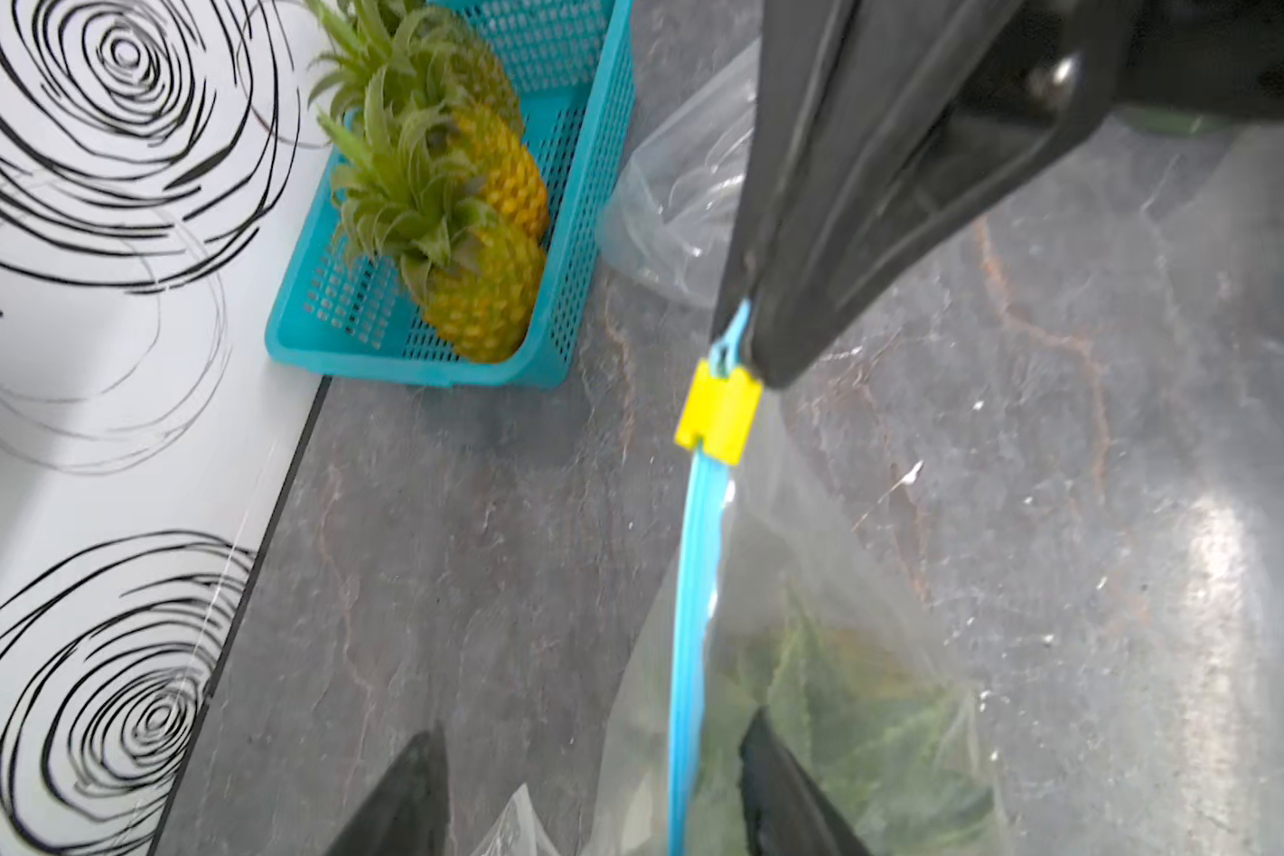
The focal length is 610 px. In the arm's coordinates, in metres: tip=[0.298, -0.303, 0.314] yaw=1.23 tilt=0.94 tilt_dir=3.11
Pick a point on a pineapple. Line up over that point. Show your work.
Pineapple: pixel (465, 255)
Going straight down, the gripper lands at: (791, 707)
Offset right in the picture ≈ -0.149 m
Offset up in the picture ≈ 0.244 m
Picture right, in the arm's axes = (cos(yaw), sin(yaw)) = (cos(1.23), sin(1.23)) = (0.334, 0.942)
Picture up, in the arm's axes = (-sin(yaw), cos(yaw)) = (-0.942, 0.334)
Move = offset right × picture right + offset up × picture up = -0.149 × (0.334, 0.942) + 0.244 × (-0.942, 0.334) = (-0.280, -0.059) m
New position = tip + move = (0.298, -0.303) + (-0.280, -0.059) = (0.018, -0.362) m
Distance to move = √((-0.280)² + (-0.059)²) = 0.286 m
Lined up already (within 0.02 m)? 0.286 ≥ 0.02, so no
